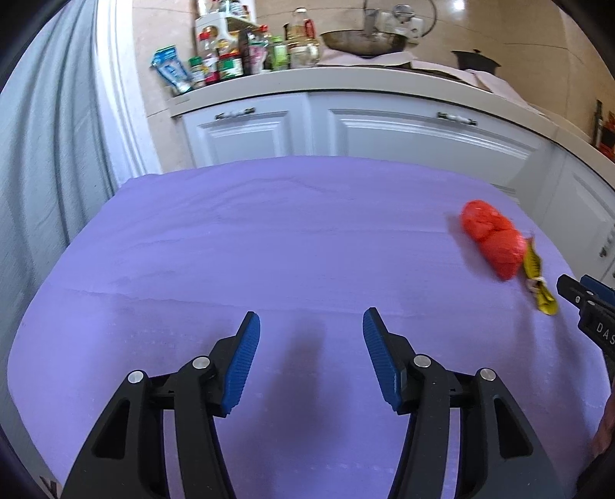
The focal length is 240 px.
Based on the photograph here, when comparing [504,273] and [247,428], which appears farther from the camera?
[504,273]

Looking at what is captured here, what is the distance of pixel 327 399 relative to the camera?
120 millimetres

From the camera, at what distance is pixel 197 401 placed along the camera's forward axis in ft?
0.18

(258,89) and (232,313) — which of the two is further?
(258,89)

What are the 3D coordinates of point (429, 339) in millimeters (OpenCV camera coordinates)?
(82, 57, 141)

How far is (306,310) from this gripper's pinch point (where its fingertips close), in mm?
37

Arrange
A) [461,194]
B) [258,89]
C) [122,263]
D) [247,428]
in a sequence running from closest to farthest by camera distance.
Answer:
1. [247,428]
2. [122,263]
3. [461,194]
4. [258,89]

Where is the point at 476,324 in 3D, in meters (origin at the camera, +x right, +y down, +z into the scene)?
(0.127, 0.052, 0.143)

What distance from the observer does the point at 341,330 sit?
0.505ft

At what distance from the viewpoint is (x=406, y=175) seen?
0.32 m

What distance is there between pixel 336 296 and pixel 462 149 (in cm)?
61.7

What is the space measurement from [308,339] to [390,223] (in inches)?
5.91

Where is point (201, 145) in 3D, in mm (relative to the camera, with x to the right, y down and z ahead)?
(-332, -343, 605)

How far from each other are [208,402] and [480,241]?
0.25 metres

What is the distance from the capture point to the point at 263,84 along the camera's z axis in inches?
18.35

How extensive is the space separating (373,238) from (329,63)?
57.3cm

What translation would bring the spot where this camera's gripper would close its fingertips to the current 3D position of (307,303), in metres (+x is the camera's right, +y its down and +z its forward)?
(-0.002, -0.001, 0.041)

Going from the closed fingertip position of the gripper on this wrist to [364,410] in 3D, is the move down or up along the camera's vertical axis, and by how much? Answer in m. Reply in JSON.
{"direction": "down", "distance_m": 0.054}

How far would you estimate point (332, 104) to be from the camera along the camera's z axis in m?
0.50

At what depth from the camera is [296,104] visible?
19.82 inches

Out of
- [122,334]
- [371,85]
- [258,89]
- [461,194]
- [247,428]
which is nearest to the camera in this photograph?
[247,428]

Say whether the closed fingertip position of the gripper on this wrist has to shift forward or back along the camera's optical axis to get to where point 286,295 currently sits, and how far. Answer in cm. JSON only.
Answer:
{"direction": "forward", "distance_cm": 4.8}

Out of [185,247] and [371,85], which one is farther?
[371,85]

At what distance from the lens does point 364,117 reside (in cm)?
51.5

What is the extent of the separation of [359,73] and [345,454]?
0.64 meters

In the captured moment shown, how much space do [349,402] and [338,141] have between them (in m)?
0.61

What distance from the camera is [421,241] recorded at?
0.21m
